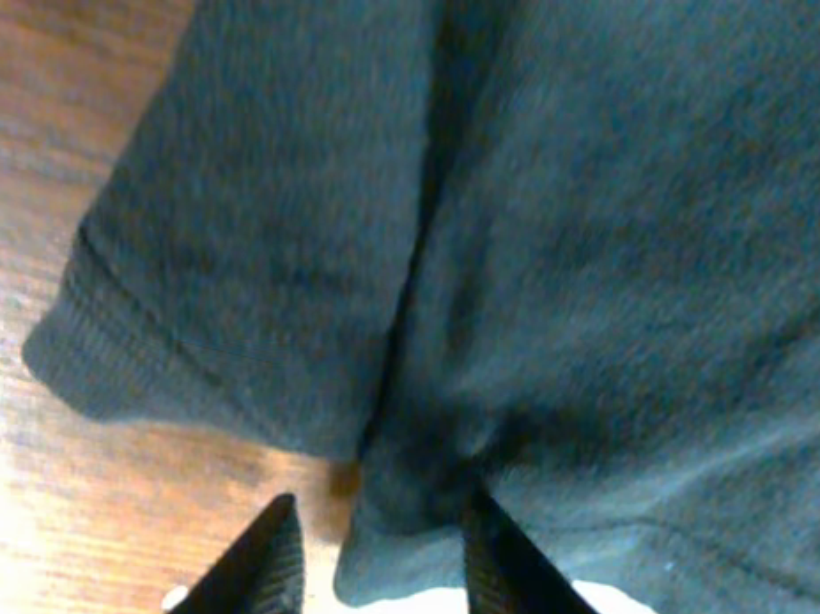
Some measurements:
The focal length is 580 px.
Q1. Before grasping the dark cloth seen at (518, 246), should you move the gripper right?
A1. Yes.

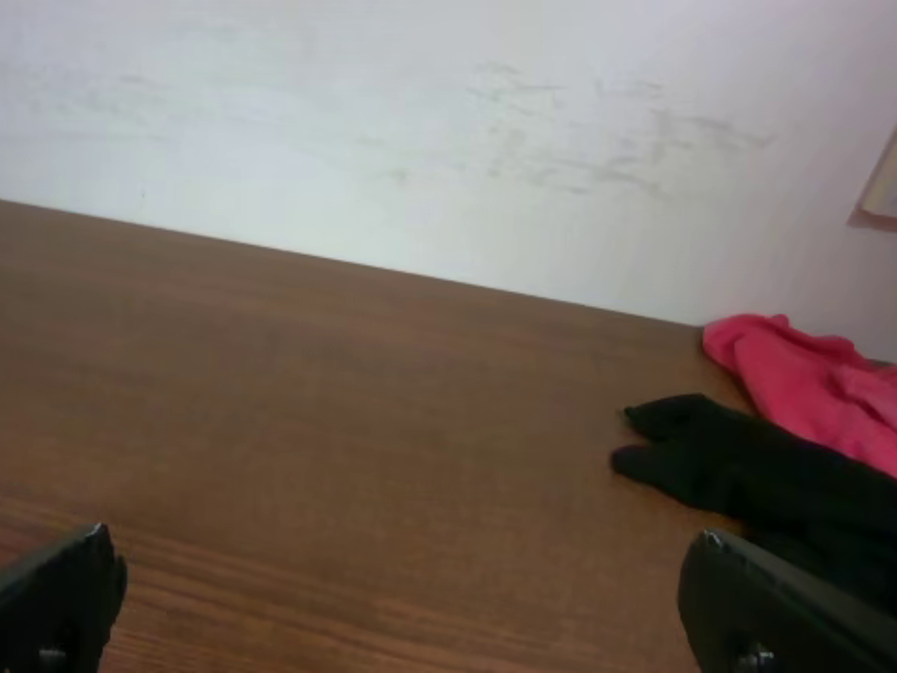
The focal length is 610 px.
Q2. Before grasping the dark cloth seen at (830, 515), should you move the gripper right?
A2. Yes.

